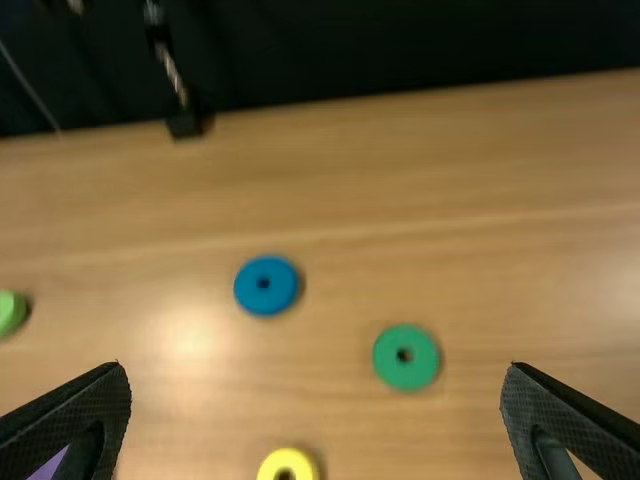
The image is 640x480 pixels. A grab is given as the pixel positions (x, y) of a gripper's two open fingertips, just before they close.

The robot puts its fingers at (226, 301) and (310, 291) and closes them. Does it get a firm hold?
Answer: Yes

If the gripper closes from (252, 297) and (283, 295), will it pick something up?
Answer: No

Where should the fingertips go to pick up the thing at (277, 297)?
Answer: [[230, 308], [305, 270]]

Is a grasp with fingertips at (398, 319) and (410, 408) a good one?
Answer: Yes

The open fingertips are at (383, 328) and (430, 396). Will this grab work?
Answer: Yes

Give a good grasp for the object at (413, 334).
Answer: [[362, 349], [448, 373]]

